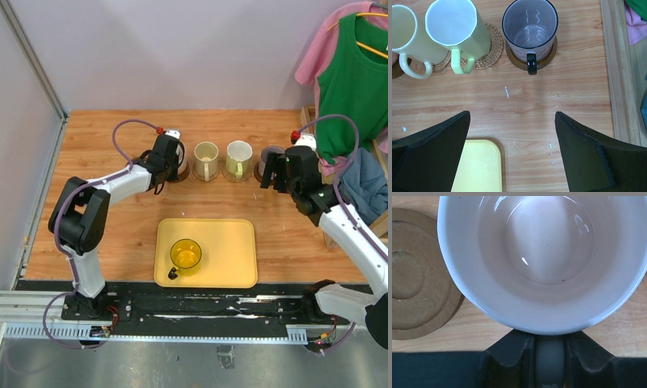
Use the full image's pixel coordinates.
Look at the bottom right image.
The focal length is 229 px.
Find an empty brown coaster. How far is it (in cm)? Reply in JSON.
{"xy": [402, 276], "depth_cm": 19.2}
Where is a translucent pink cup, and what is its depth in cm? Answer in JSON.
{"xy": [546, 233], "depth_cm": 14.8}
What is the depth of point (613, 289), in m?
0.101
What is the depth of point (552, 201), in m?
0.141
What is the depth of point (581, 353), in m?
0.080
